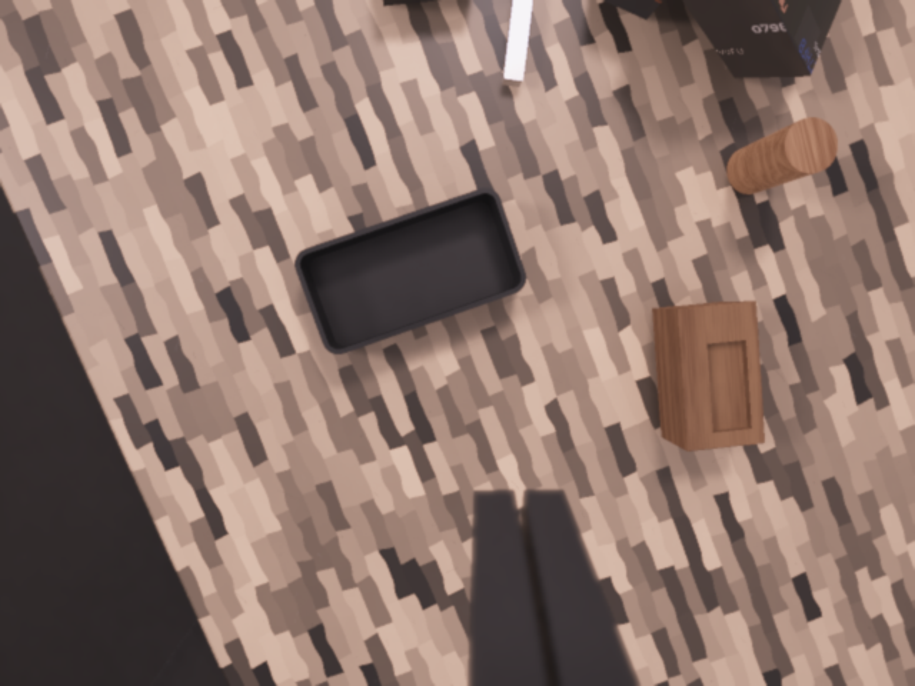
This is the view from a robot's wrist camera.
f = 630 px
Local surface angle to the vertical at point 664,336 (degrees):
0 degrees
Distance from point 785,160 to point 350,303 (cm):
22.4 cm
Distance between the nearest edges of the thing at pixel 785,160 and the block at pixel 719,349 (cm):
6.1 cm
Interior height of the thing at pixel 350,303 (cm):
2.7 cm
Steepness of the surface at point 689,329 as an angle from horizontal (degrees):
0 degrees
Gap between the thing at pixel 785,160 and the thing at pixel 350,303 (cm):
12.9 cm
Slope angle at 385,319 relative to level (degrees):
0 degrees
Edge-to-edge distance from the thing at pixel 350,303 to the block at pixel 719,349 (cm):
7.7 cm
